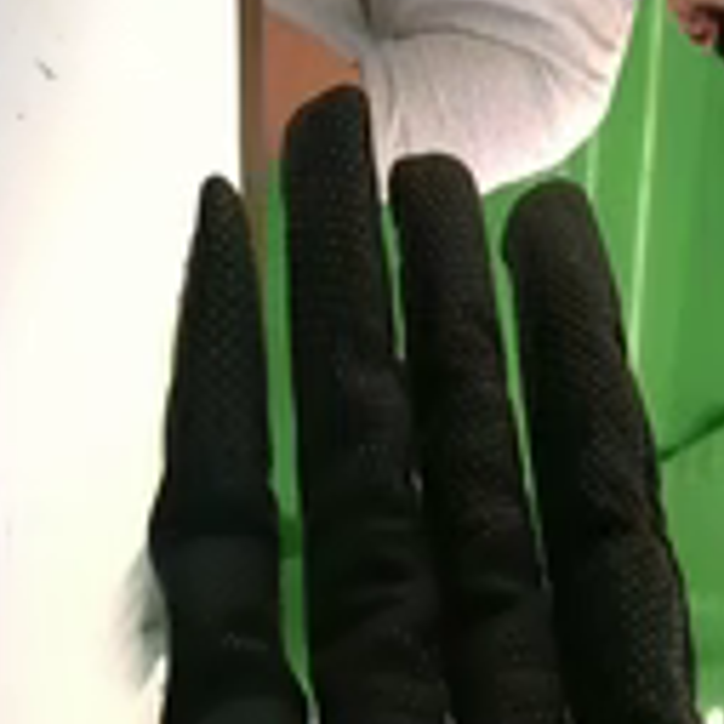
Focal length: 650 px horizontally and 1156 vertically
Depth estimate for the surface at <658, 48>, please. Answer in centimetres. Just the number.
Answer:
137.5
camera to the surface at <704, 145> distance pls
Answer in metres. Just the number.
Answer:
1.353
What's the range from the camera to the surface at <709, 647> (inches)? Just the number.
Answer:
57.6
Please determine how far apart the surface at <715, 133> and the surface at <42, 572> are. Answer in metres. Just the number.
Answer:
1.433
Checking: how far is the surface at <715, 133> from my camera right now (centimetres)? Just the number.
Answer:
133.9
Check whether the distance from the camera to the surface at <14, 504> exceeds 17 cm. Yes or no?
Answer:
Yes
